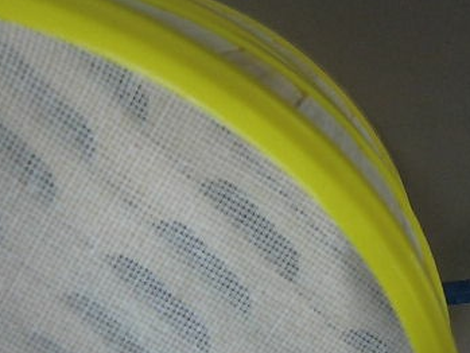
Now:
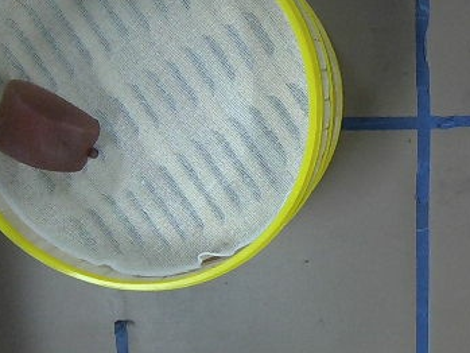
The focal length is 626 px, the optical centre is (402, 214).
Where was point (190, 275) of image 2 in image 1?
out of view
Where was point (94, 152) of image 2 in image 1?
out of view
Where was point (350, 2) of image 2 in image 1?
[424, 69]
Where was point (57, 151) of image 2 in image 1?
out of view
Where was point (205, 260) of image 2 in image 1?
out of view
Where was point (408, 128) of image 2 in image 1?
out of view
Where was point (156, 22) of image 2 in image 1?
out of view
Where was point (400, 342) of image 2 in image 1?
out of view
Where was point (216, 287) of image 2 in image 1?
out of view
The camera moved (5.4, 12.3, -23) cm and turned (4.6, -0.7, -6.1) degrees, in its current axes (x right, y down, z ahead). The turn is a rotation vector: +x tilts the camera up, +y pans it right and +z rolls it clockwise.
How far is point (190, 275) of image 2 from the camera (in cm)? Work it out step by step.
Same point in image 1: out of view, so can't triangulate
Depth ~ 37.6 cm
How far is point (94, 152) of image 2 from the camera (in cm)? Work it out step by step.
Same point in image 1: out of view, so can't triangulate
Depth ~ 39.1 cm
